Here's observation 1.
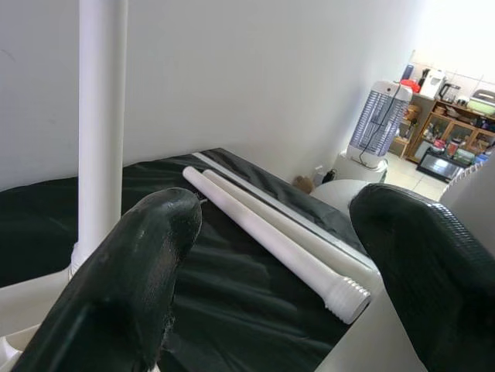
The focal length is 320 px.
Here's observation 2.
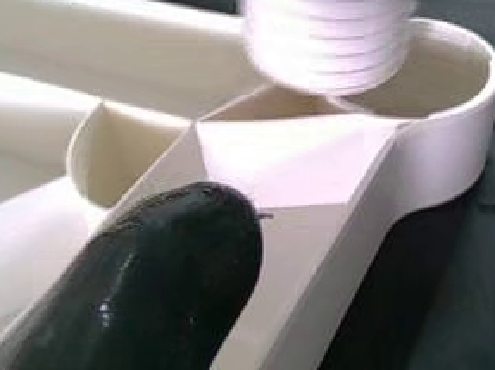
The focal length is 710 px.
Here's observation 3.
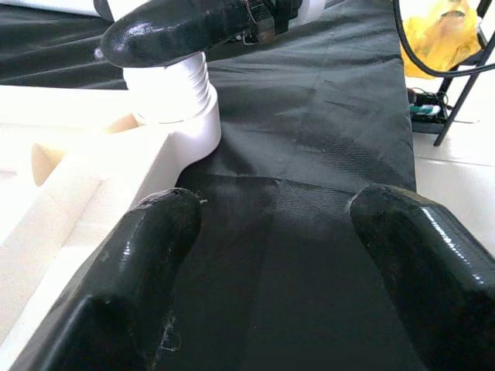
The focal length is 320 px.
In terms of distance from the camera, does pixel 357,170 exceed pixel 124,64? Yes.
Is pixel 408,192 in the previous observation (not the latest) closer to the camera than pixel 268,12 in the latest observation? No.
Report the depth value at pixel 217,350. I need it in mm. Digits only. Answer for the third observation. 152
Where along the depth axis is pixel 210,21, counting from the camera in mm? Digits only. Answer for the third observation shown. 141
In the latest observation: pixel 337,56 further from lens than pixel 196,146 Yes.
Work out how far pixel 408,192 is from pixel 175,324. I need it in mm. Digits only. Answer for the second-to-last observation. 154
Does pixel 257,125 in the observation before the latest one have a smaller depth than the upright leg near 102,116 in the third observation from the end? Yes.
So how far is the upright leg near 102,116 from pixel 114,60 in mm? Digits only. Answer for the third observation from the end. 47
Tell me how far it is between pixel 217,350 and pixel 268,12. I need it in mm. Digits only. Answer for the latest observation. 168
